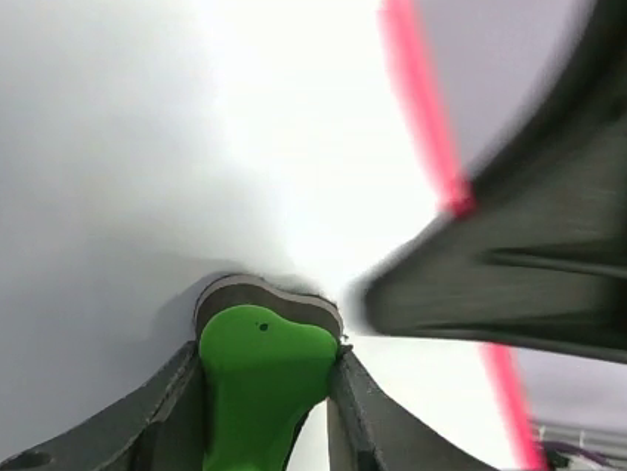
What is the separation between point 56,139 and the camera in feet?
0.446

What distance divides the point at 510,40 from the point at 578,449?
1.831 ft

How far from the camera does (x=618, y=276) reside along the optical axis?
0.147m

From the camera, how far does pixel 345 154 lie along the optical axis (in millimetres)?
144

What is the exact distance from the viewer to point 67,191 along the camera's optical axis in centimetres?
14.0

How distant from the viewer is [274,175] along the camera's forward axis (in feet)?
0.471

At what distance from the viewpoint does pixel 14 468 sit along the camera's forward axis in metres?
0.071

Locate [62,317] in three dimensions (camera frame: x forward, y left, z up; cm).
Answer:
(14.9, 6.6, -2.2)

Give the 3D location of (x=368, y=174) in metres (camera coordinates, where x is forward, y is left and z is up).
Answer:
(0.146, -0.014, 0.015)

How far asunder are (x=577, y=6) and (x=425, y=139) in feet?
1.534

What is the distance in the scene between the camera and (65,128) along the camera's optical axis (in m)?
0.135

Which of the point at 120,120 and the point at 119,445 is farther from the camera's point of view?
the point at 120,120

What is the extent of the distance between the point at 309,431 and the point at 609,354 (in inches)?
3.36

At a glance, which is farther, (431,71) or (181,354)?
(431,71)

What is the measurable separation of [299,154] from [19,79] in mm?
66

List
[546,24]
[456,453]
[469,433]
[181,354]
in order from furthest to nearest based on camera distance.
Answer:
1. [546,24]
2. [469,433]
3. [181,354]
4. [456,453]

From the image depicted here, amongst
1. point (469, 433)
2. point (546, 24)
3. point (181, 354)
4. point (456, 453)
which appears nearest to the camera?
point (456, 453)

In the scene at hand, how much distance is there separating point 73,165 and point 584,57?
134mm

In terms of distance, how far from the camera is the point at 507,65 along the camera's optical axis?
0.582 meters

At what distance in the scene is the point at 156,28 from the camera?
0.428ft

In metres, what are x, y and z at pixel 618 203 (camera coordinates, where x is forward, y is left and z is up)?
(0.150, -0.078, 0.008)

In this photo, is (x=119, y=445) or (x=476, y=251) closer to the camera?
(x=119, y=445)

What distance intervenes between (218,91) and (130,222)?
0.039 meters
